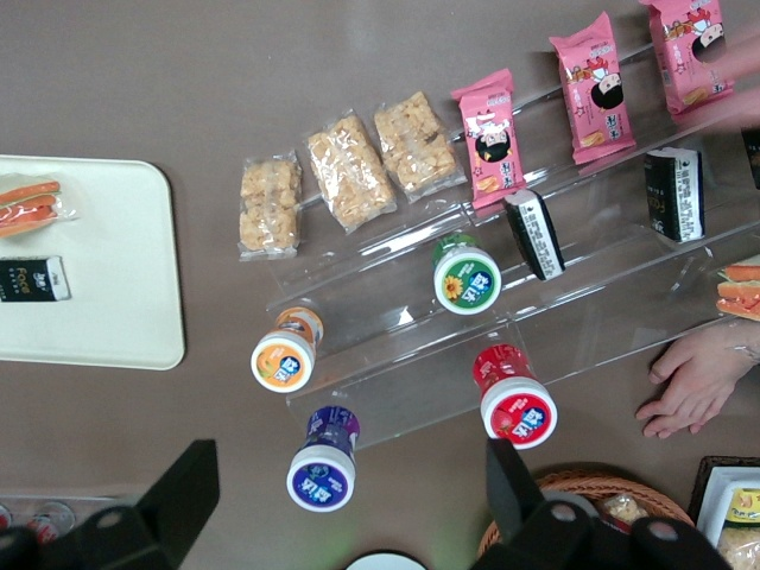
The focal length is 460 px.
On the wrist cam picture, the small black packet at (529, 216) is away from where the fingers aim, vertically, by 0.08 metres up.
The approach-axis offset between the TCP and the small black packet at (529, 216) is 0.25 metres.
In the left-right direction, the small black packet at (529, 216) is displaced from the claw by 0.13 metres to the right.
